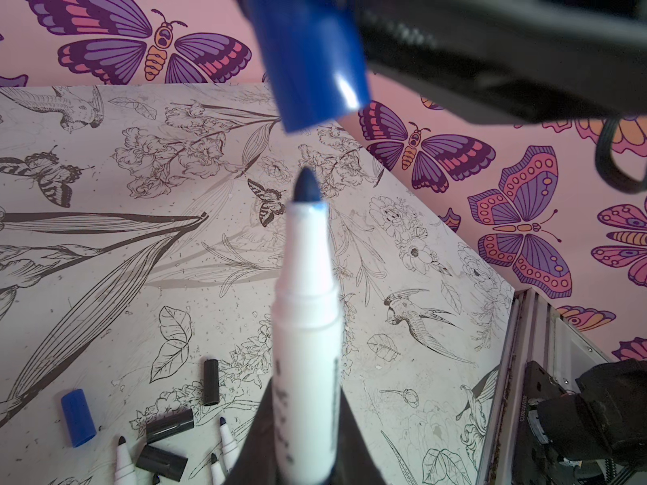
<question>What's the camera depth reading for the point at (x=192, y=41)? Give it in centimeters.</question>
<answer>46.9 centimeters</answer>
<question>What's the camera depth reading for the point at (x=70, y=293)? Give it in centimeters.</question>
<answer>23.4 centimeters</answer>
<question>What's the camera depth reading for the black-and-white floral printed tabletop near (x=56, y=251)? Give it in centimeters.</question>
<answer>24.5 centimeters</answer>
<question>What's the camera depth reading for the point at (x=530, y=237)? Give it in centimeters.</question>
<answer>60.4 centimeters</answer>
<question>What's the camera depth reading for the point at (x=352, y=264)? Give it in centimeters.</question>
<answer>42.9 centimeters</answer>
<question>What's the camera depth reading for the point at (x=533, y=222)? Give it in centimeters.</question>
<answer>59.1 centimeters</answer>
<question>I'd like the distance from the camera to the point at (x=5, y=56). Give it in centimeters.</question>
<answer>30.9 centimeters</answer>
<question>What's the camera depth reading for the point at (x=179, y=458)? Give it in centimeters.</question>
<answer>20.4 centimeters</answer>
